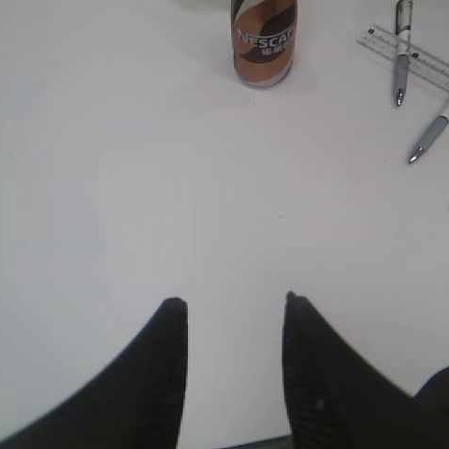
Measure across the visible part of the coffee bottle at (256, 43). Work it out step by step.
Actual span ≈ 5.6 cm
Opposite edges: (232, 43), (295, 43)
Span in the image = 295 - 232 = 63 px
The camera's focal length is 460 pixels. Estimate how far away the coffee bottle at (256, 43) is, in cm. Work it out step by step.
Distance from the camera = focal length × actual span / span in the image = 460 × 5.6 / 63 = 40.9 cm
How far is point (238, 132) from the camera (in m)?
0.436
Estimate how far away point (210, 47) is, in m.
0.478
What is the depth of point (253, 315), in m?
0.367
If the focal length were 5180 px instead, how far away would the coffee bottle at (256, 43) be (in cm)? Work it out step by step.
Distance from the camera = focal length × actual span / span in the image = 5180 × 5.6 / 63 = 460.4 cm
